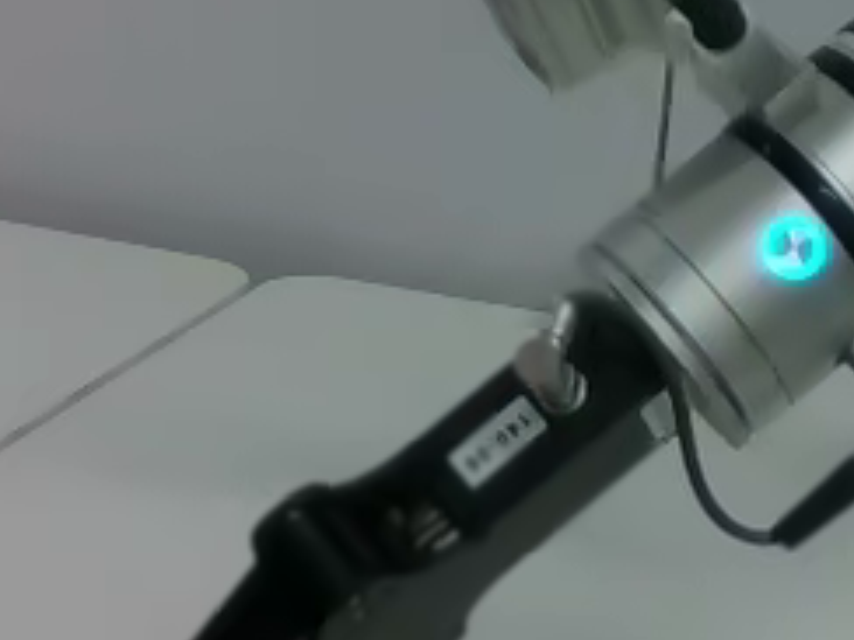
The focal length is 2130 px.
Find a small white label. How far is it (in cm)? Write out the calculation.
Location: (519, 421)
Opposite edges: (461, 472), (536, 410)
Size in the image = sqrt((536 - 461)^2 + (472 - 410)^2) = 97 px
Actual size ≈ 2.2 cm
Distance from the camera = focal length * actual size / size in the image = 2130 * 2.2 / 97 = 48.3 cm
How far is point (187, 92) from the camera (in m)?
0.935
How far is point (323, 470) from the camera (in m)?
0.722
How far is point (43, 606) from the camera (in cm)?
60.6
